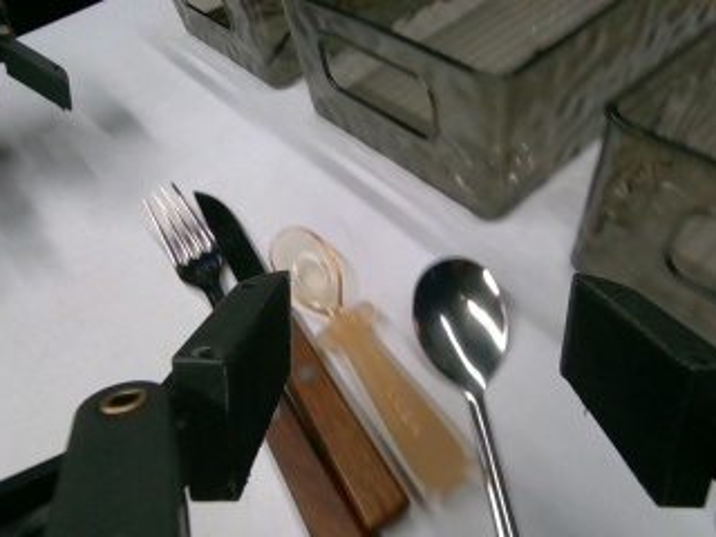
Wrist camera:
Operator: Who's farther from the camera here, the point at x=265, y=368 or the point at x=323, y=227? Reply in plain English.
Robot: My answer is the point at x=323, y=227.
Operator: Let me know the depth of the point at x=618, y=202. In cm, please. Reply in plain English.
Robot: I'd say 15.9 cm.
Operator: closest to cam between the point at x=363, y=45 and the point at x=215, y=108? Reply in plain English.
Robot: That's the point at x=363, y=45.
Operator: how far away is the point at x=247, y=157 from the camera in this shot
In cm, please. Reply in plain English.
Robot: Roughly 29.3 cm.
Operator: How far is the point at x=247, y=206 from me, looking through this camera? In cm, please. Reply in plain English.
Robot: The point at x=247, y=206 sits about 26.6 cm away.
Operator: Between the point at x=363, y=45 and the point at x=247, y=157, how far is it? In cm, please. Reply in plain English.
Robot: Estimated: 10.8 cm.
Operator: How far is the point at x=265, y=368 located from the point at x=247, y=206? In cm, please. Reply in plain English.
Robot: It's about 19.3 cm.
